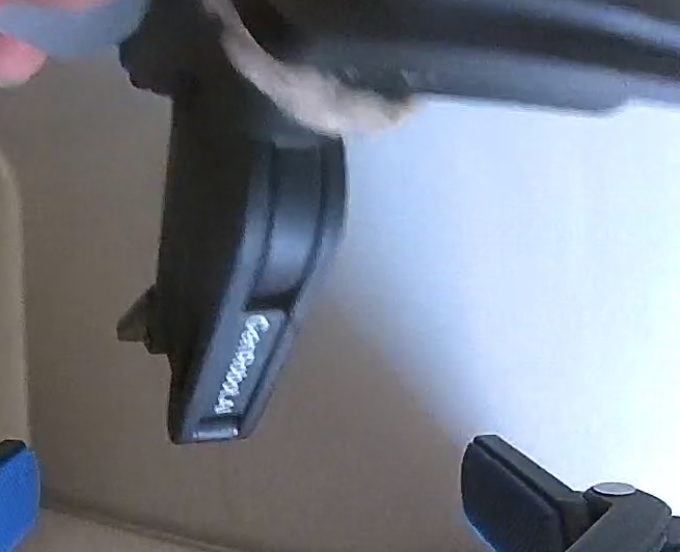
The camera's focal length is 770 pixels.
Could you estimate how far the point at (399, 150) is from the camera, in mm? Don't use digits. three hundred thirty-four millimetres
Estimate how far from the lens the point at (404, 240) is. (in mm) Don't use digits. three hundred thirty-eight millimetres
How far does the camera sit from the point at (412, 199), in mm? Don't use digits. three hundred thirty-five millimetres
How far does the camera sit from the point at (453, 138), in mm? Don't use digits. three hundred twenty-five millimetres
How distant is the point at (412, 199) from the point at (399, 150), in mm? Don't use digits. twenty-two millimetres
